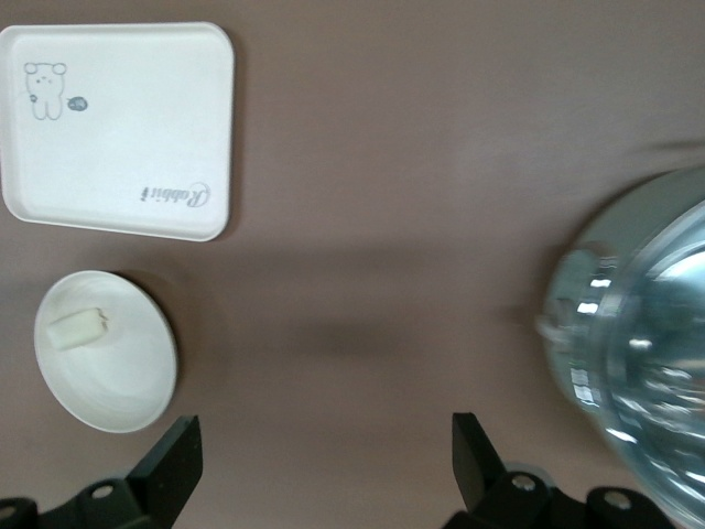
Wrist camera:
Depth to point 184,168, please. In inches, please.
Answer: 18.0 in
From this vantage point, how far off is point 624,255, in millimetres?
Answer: 265 mm
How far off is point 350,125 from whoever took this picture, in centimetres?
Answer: 40.8 cm
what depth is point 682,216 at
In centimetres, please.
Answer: 24.2 cm
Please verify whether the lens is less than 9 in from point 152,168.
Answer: No
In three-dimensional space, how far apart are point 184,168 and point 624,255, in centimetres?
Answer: 41.3 cm
